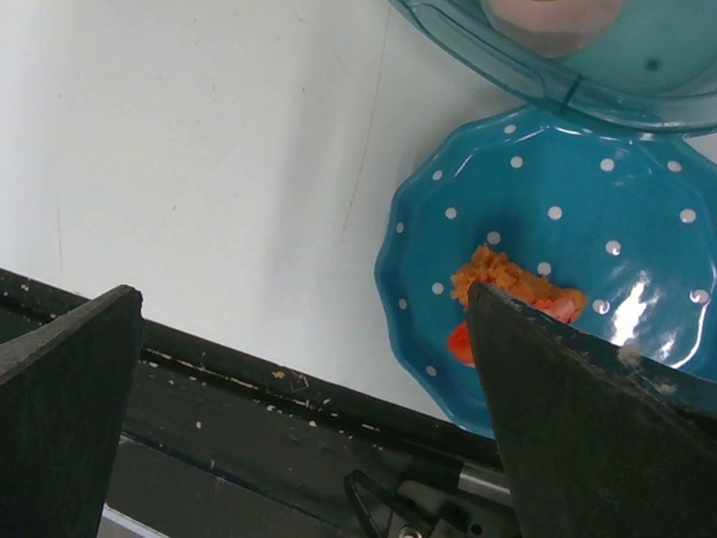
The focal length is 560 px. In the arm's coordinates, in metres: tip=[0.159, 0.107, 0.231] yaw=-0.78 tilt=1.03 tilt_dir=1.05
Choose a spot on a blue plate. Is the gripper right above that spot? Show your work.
Blue plate: pixel (614, 214)
Where the gripper would land: (438, 287)
Offset right in the picture ≈ 0.099 m
Offset up in the picture ≈ 0.041 m
Picture right, in the arm's axes = (cos(yaw), sin(yaw)) = (cos(-0.78), sin(-0.78)) = (0.711, -0.703)
Picture up, in the arm's axes = (-sin(yaw), cos(yaw)) = (0.703, 0.711)
Move = offset right × picture right + offset up × picture up = 0.099 × (0.711, -0.703) + 0.041 × (0.703, 0.711) = (0.099, -0.040) m
Goal = tip + move = (0.159, 0.107) + (0.099, -0.040) = (0.258, 0.067) m
Length of the move = √(0.099² + (-0.040)²) = 0.107 m
Lined up (within 0.02 m)? 0.107 ≥ 0.02, so no
